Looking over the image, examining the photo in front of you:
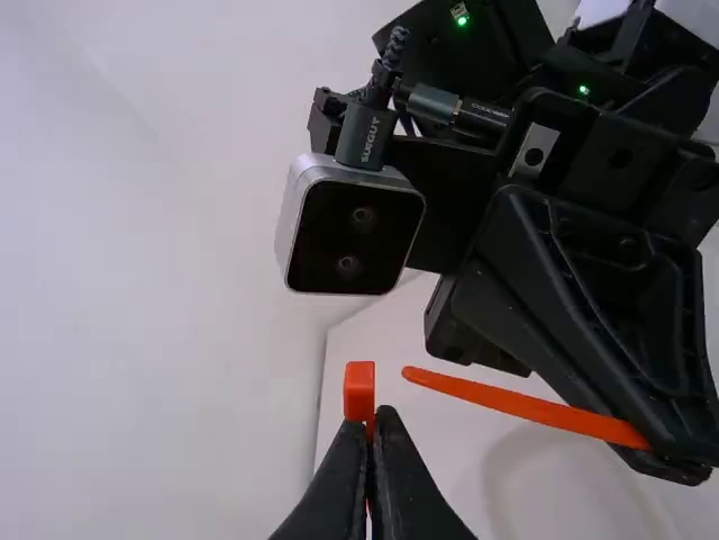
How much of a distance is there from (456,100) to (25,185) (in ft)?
1.851

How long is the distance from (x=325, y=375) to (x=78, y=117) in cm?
61.2

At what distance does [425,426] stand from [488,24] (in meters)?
0.525

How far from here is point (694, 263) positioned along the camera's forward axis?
0.125m

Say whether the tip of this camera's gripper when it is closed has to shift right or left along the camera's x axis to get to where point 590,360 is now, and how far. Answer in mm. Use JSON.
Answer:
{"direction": "right", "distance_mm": 48}

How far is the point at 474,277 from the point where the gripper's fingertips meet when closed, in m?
0.065

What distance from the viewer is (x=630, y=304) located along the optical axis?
5.22 inches

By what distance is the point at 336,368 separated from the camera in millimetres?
875

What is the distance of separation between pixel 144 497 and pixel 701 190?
509 mm

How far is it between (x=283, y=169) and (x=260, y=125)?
0.092 metres

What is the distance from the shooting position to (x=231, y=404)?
24.37 inches

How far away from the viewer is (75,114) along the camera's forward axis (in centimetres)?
67.8

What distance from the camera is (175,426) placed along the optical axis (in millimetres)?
514

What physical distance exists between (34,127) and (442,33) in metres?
0.630

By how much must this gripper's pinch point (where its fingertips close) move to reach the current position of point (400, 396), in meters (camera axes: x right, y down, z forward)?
(0.049, 0.158, 0.595)

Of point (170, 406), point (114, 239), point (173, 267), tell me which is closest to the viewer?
point (170, 406)

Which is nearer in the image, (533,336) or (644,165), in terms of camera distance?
(533,336)

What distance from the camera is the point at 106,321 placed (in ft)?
1.680

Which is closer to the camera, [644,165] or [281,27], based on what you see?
[644,165]

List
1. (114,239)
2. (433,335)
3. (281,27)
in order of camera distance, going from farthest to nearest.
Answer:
(281,27) → (114,239) → (433,335)

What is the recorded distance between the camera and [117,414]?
0.458 meters

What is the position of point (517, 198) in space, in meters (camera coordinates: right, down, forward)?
(0.043, -0.022, 0.127)

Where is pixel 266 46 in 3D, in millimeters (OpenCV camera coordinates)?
(-180, -400, 767)

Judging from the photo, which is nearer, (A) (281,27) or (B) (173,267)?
(B) (173,267)

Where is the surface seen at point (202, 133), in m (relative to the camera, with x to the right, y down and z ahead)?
(-0.317, -0.268, 0.832)

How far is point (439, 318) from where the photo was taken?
16.1cm

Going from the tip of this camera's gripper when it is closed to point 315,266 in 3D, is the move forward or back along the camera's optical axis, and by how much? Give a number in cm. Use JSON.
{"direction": "forward", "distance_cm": 4.6}
